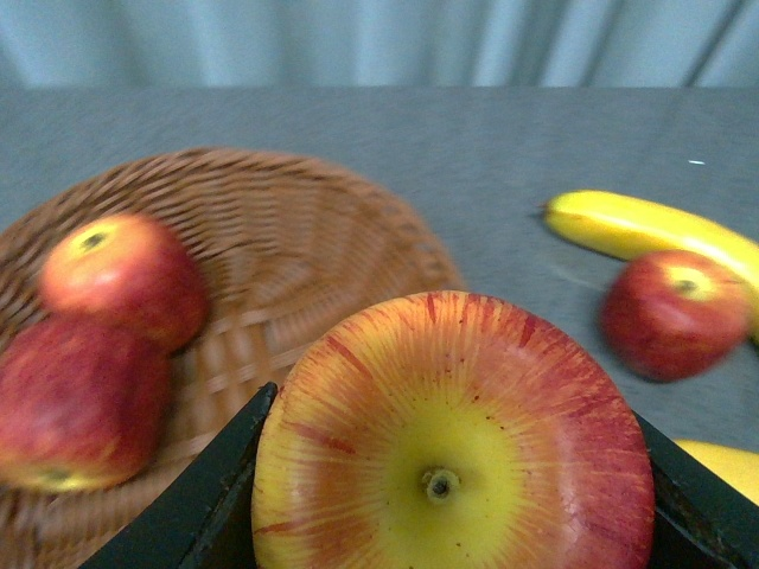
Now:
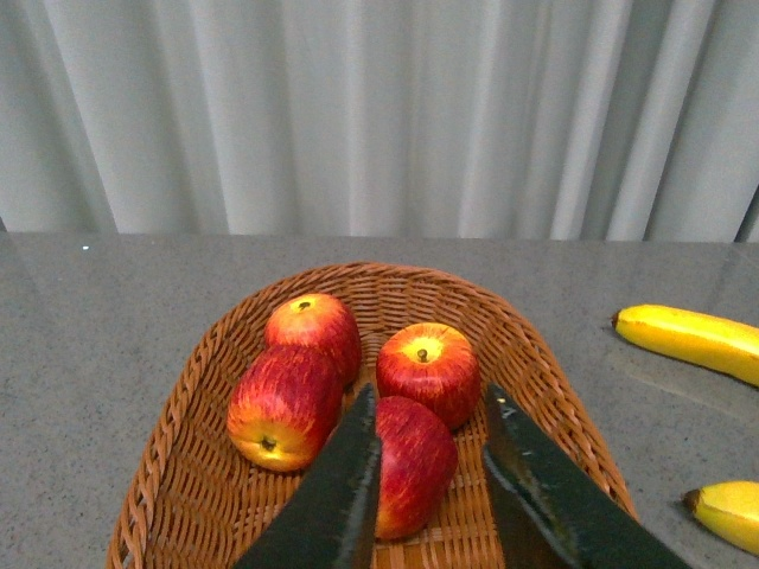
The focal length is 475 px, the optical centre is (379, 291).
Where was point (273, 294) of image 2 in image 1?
[61, 211]
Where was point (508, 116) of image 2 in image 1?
out of view
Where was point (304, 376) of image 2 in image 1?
[84, 376]
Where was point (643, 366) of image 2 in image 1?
[574, 268]
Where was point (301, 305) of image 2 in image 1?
[90, 240]
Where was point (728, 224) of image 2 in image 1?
[683, 64]
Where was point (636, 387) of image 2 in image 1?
[565, 298]
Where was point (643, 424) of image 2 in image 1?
hidden
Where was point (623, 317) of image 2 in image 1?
[555, 207]
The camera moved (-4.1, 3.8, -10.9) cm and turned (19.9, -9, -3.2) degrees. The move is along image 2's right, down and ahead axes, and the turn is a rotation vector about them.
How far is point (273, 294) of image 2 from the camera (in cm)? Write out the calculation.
Match in image 1: (61, 211)
Lens distortion: small
With the camera's turn undone = (61, 211) rotated by (-19.9, 9, 3.2) degrees = (161, 363)
Shift in x = 161 − 273 = -112 px
Pixels from centre = 161 − 379 = -218 px
Depth = (focal length × move right − pixels from centre × move ahead) / shift = (475 × (-4.1) − (-218) × (-10.9)) / (-112) = (-1947.5 − 2376.2) / (-112) = -4323.7 / (-112) = 38.6 cm
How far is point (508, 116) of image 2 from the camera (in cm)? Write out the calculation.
Match in image 1: out of view, so can't triangulate
Depth ≈ 54.7 cm
